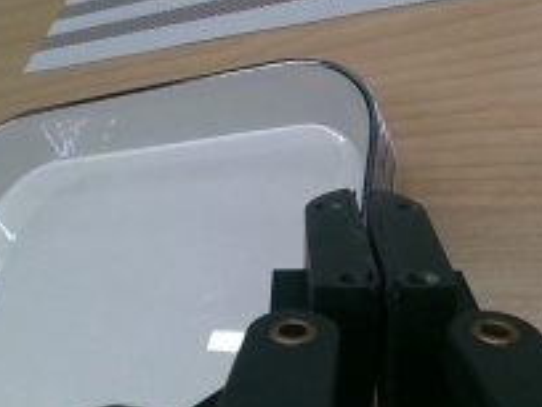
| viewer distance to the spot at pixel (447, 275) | 7 centimeters |
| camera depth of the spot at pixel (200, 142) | 19 centimeters |
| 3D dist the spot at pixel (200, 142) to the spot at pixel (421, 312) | 13 centimeters |
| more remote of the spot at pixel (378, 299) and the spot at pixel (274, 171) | The spot at pixel (274, 171) |
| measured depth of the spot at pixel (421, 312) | 7 centimeters |
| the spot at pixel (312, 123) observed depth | 17 centimeters |
